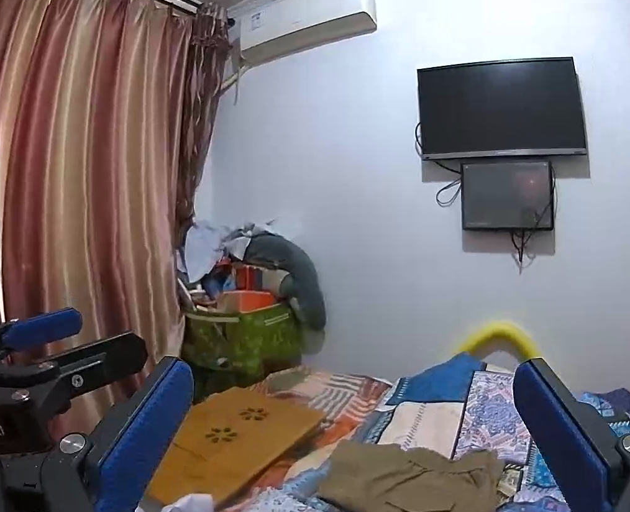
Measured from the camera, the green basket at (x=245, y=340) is 1.65 meters away.
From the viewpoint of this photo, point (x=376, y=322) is 1.82 meters away.
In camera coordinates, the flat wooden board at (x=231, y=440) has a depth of 0.83 meters.
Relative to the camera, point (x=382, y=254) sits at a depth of 1.80 meters.
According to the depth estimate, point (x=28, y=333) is 0.18 meters from the camera.
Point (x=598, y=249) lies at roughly 1.28 meters from the camera.
